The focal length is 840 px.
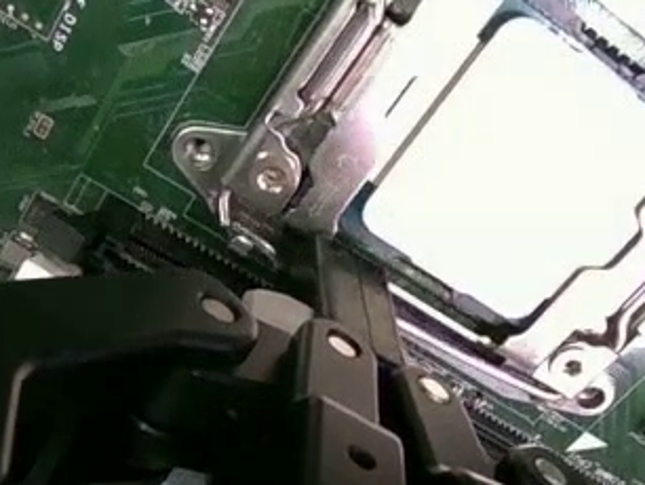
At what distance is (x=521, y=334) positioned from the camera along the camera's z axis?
16.0 centimetres

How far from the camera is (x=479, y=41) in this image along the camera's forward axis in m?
0.137

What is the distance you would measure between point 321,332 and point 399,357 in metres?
0.017

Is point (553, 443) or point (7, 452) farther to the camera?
point (553, 443)

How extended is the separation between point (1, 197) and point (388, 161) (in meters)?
0.071

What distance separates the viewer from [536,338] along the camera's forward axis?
0.528ft

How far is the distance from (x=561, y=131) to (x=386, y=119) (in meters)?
0.029

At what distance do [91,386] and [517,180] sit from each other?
0.083 metres

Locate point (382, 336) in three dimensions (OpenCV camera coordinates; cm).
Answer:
(0.9, 1.5, 13.3)

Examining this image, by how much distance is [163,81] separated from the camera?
0.475 feet

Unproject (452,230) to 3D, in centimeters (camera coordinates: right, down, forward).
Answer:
(2.3, -0.2, 14.9)

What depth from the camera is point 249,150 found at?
0.145 metres

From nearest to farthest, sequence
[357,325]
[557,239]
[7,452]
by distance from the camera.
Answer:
[7,452], [357,325], [557,239]

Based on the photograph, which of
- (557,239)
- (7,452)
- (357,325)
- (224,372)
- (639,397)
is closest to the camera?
(7,452)

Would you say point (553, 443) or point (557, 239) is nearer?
point (557, 239)

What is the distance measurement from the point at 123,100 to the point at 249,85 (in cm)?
2.2

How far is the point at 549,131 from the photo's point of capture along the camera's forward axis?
142 millimetres

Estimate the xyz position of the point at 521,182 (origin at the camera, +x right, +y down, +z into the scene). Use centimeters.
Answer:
(3.4, -1.0, 14.6)

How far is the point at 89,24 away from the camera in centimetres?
14.0

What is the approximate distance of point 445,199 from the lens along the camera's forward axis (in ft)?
0.481

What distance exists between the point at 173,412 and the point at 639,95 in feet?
0.299

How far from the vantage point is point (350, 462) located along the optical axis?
3.55 inches

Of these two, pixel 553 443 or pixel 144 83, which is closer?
pixel 144 83
